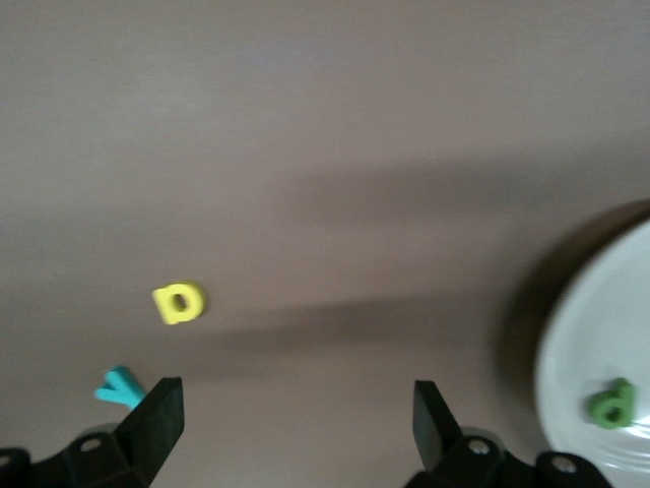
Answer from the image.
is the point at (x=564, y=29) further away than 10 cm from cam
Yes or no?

Yes

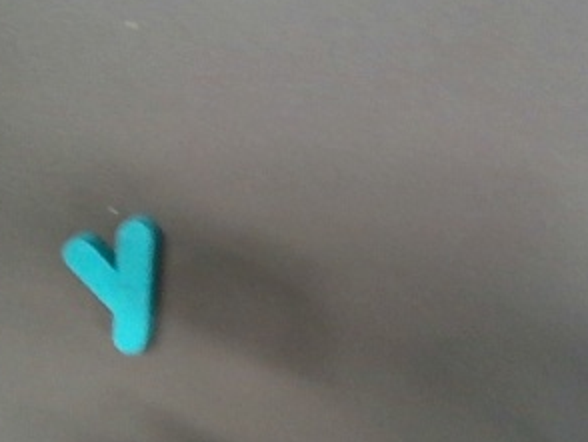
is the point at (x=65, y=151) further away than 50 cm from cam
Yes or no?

No

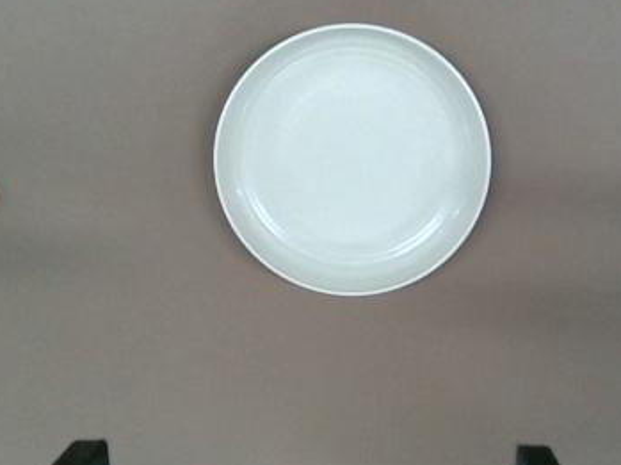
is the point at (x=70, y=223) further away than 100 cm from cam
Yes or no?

No

